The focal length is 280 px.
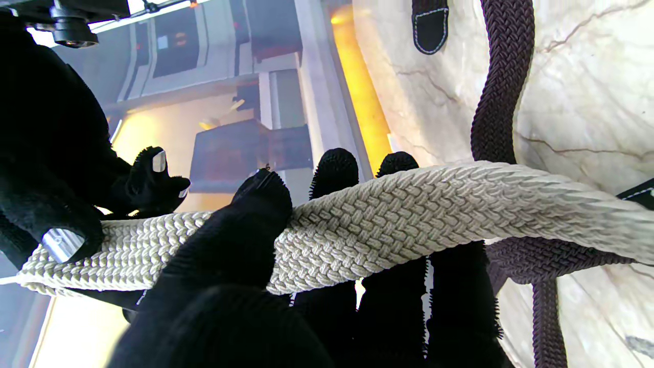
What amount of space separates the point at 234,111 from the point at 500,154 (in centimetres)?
58.7

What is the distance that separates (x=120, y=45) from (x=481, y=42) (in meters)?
1.009

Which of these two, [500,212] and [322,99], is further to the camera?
[322,99]

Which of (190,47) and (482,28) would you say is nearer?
(482,28)

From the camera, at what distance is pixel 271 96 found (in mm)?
671

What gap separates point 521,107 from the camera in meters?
0.191

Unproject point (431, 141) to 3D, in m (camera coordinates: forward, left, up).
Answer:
(0.375, -0.151, 0.070)

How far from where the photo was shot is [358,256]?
0.334 feet

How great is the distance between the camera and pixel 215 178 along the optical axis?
56.3 centimetres

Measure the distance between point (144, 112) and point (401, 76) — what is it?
615mm

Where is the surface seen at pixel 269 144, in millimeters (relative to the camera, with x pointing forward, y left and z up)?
(597, 107, 105)

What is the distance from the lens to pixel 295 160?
571 mm

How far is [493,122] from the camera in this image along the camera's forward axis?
0.628 feet

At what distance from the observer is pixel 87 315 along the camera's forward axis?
0.443 m

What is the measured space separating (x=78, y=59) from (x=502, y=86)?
1.110m

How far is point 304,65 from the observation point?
28.42 inches

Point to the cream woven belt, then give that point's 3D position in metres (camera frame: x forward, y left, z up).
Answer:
(409, 215), at (0.099, -0.031, -0.008)

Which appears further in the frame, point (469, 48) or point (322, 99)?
point (322, 99)
